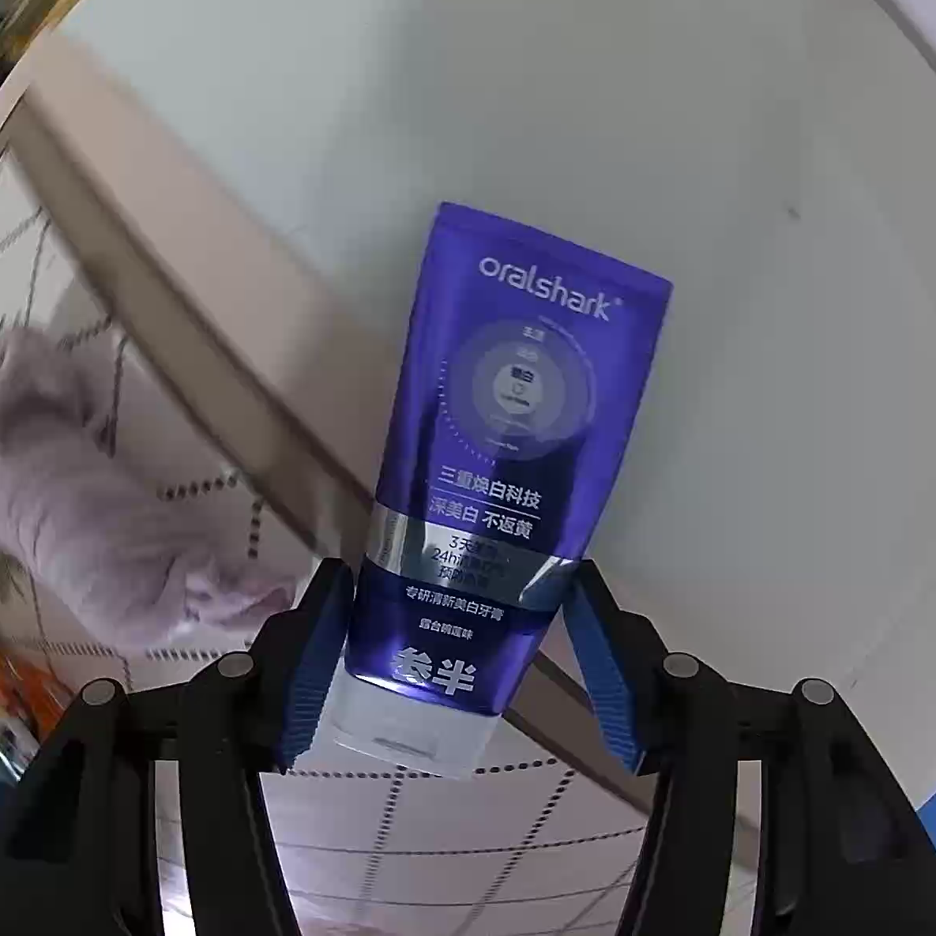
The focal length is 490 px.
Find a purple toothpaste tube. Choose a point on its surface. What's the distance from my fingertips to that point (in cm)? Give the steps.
Where the fingertips would meet: at (460, 577), depth ≈ 12.9 cm
Purple toothpaste tube: at (531, 338), depth ≈ 8.4 cm
Forward = object depth - fingertip depth = 8.4 - 12.9 = -4.5 cm
Right of the fingertips ≈ 1.2 cm
Down from the fingertips ≈ -5.5 cm
Total distance = sqrt(forward^2 + right^2 + down^2) = sqrt((-4.5)^2 + 1.2^2 + (-5.5)^2) = 7.2 cm
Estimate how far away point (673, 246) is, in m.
0.094
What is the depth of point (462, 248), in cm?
8.1
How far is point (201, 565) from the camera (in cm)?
10.9
